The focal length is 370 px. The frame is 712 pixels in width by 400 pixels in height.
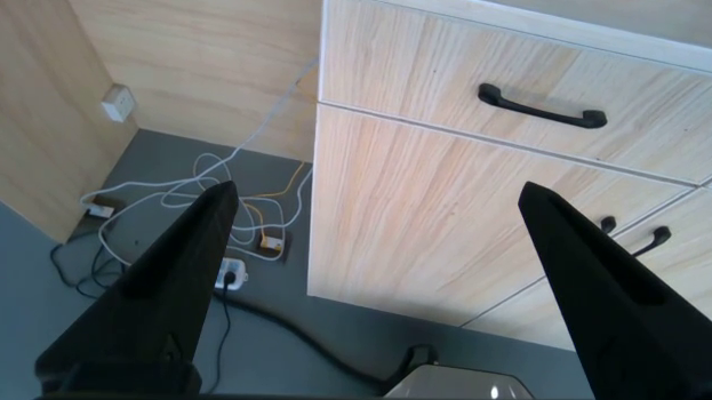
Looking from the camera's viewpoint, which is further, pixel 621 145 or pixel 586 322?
pixel 621 145

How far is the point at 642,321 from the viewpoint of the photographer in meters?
0.08

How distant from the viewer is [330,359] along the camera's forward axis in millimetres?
963

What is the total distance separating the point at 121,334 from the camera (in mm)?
71

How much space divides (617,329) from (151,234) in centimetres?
115.5

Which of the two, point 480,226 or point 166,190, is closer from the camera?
point 480,226

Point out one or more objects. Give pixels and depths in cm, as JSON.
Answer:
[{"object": "black drawer handle", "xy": [543, 113], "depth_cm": 36.1}]

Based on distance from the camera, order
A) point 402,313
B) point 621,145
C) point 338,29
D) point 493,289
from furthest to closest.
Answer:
point 402,313
point 493,289
point 621,145
point 338,29

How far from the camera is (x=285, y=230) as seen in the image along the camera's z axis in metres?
1.11

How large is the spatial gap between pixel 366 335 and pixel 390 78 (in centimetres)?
79.9

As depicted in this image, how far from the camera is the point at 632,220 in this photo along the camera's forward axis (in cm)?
50.4

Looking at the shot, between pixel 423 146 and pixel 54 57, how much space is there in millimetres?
917

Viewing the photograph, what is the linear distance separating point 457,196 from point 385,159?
120 millimetres

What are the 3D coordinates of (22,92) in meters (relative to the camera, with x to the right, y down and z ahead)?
(-0.718, -0.232, 0.807)

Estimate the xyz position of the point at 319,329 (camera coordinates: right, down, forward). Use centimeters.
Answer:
(-9.8, 34.4, 99.6)

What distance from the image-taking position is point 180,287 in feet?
0.28

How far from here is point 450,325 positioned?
40.39 inches

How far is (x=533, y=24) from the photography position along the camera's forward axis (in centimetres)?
30.5
